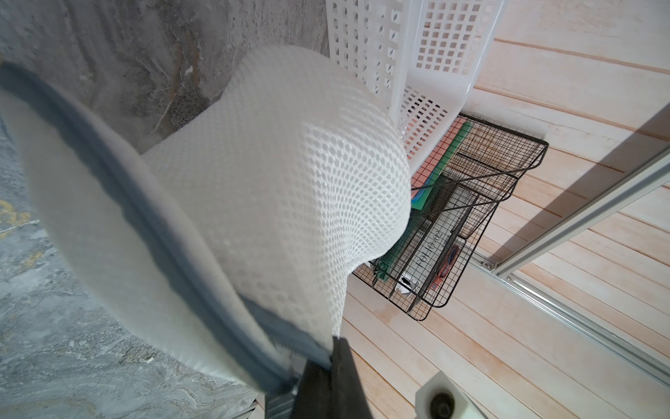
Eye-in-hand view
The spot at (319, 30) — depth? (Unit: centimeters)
Around 21.9 cm.
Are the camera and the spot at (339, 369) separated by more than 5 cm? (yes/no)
Yes.
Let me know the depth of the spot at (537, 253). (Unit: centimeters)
Around 55.2 cm.
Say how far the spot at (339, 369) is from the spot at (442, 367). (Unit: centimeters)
Around 76.4 cm.
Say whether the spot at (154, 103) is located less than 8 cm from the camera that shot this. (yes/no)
No.
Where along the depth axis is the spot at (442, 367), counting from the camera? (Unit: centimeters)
Around 66.5 cm.
